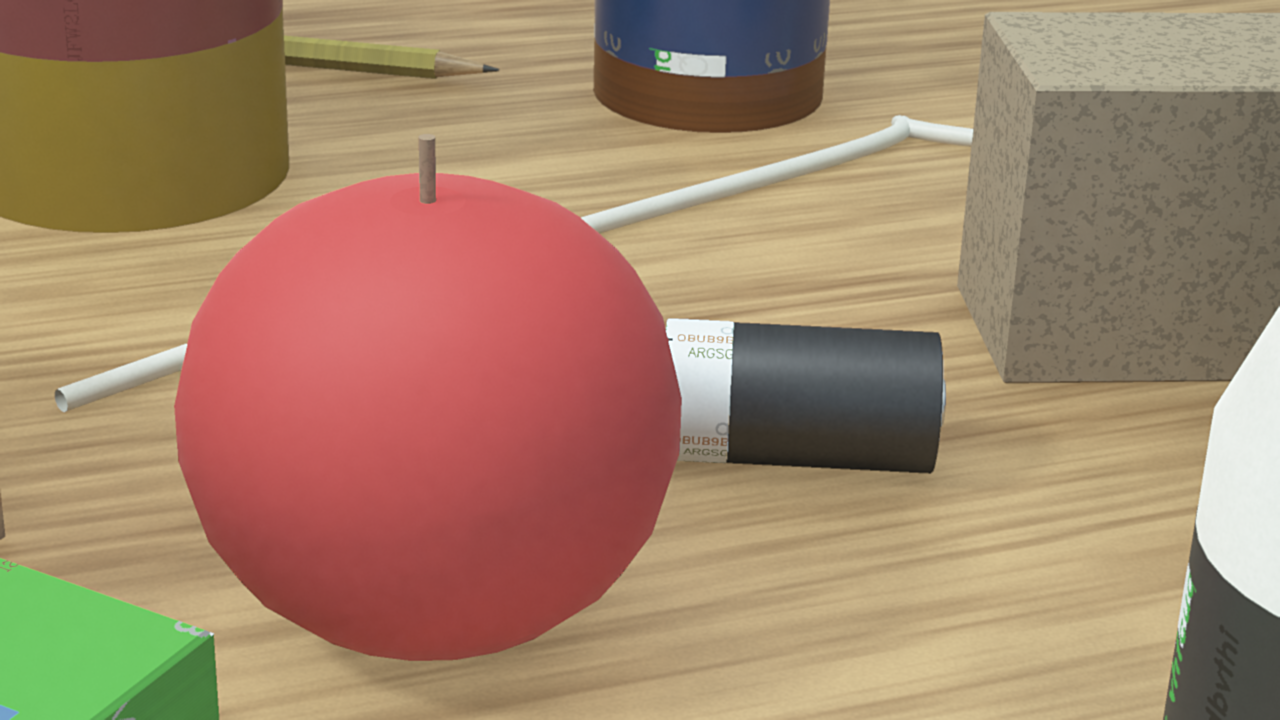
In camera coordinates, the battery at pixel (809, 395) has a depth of 40.1cm.
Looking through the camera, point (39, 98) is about 48.9cm away.
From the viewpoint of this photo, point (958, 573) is 38.6cm away.
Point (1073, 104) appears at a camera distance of 42.3cm.
